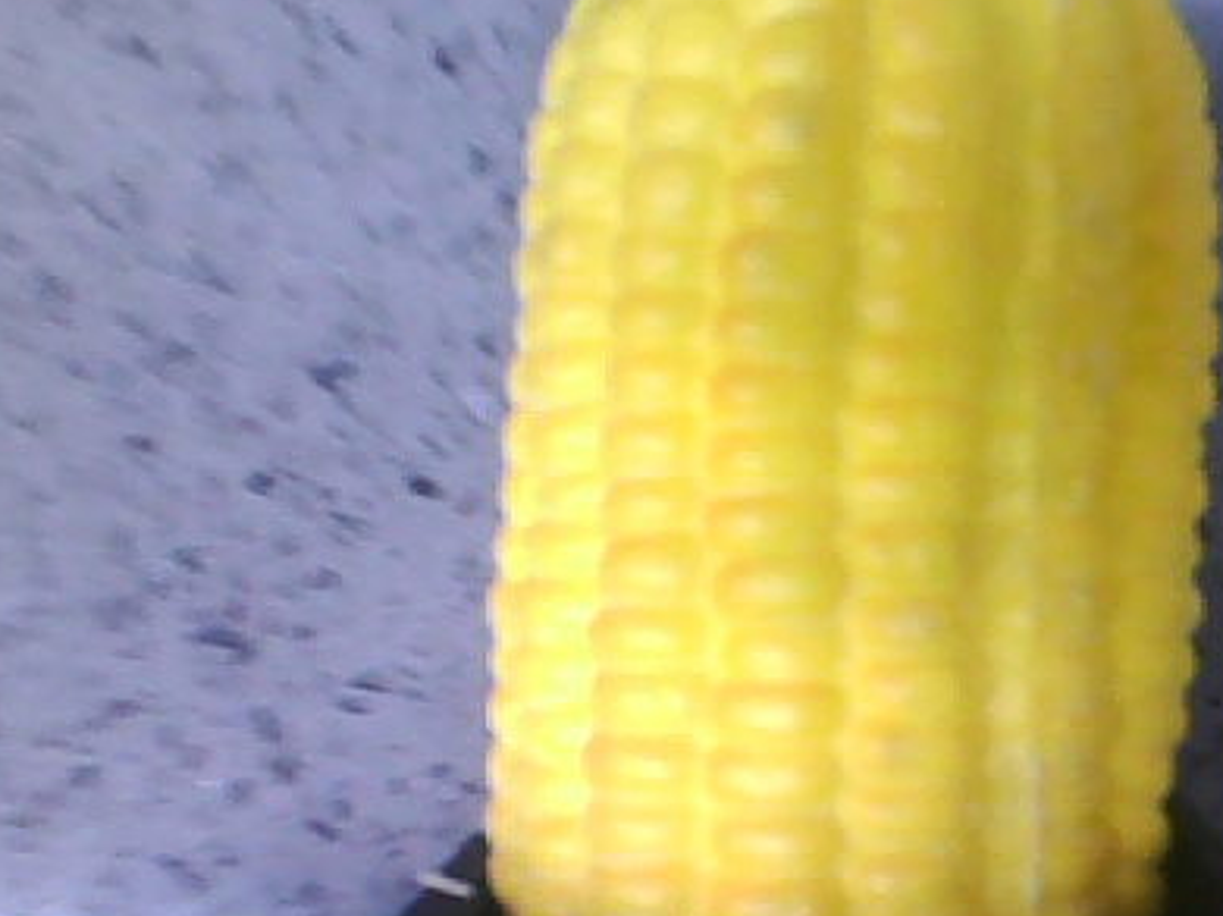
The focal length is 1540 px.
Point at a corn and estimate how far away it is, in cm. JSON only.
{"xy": [841, 616], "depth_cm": 9.0}
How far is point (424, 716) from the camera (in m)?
0.156
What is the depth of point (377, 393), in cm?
15.8
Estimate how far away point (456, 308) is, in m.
0.159
